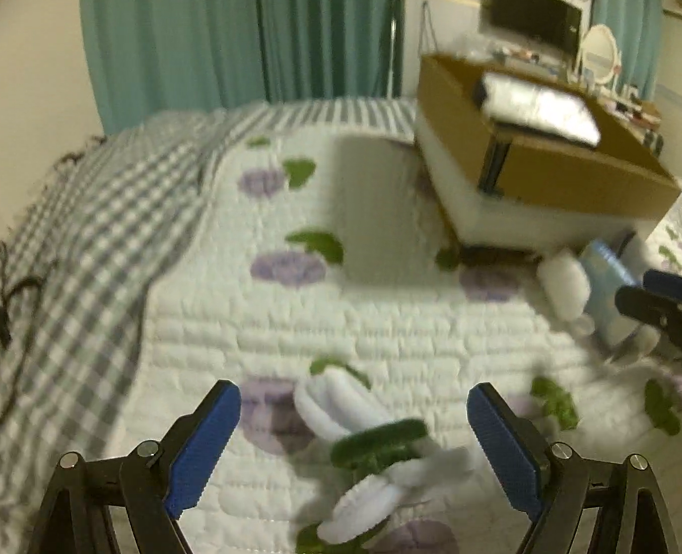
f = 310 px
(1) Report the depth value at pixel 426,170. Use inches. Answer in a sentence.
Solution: Along the camera's viewing axis, pixel 426,170 is 11.1 inches out.
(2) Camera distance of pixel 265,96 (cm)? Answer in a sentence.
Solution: Pixel 265,96 sits 179.2 centimetres from the camera.
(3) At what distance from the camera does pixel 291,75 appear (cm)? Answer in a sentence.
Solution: Along the camera's viewing axis, pixel 291,75 is 175.0 centimetres out.
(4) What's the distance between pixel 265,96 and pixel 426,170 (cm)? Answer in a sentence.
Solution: In the real scene, pixel 265,96 and pixel 426,170 are separated by 196.8 centimetres, point to point.
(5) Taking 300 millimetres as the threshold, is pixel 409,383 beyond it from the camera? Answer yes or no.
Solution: No.
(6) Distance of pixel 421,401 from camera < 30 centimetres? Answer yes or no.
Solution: Yes.
